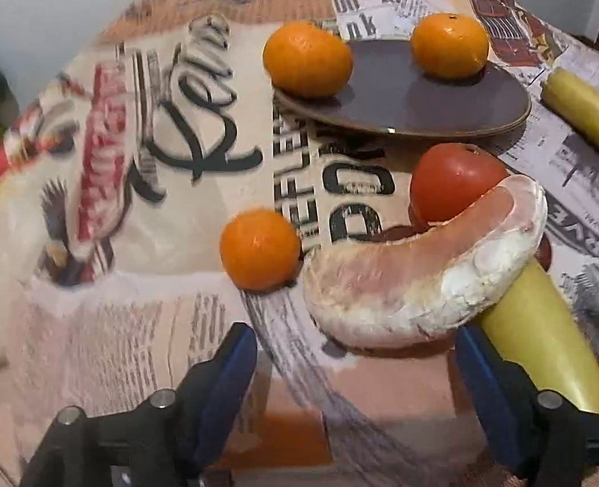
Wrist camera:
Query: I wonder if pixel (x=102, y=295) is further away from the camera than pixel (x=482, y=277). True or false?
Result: true
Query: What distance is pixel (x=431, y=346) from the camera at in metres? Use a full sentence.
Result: The z-distance from the camera to pixel (x=431, y=346) is 0.131 metres.
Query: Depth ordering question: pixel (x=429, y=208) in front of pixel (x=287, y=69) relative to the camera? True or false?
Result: true
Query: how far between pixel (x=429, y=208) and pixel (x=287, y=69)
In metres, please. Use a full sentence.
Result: From pixel (x=429, y=208) to pixel (x=287, y=69) it is 0.130 metres.
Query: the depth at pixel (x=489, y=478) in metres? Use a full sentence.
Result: Pixel (x=489, y=478) lies at roughly 0.090 metres from the camera.
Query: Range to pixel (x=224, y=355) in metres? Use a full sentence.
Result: The distance between the lens and pixel (x=224, y=355) is 0.101 metres.
